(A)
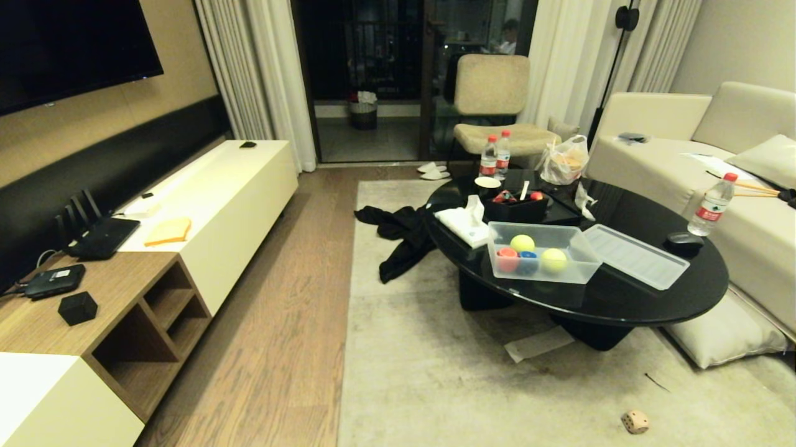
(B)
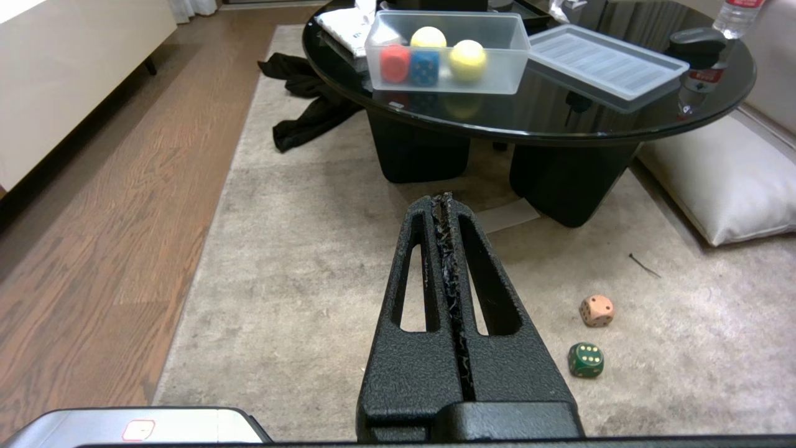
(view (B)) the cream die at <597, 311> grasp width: 63 millimeters
